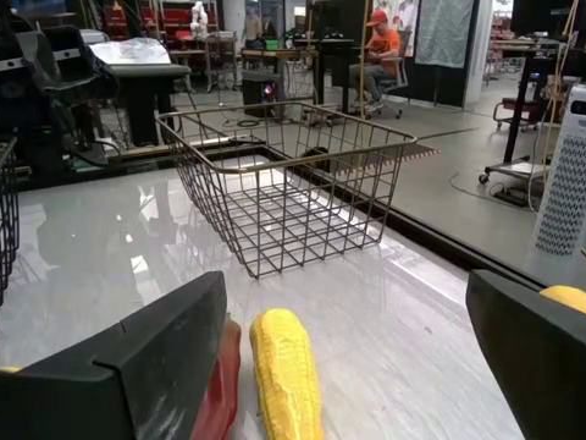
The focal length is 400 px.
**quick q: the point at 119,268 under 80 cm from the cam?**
yes

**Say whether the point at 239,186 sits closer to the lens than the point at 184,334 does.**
no

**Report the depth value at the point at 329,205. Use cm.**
56 cm

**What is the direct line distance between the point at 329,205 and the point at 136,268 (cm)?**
26 cm

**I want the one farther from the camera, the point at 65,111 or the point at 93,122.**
the point at 93,122

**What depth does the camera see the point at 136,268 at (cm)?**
42 cm

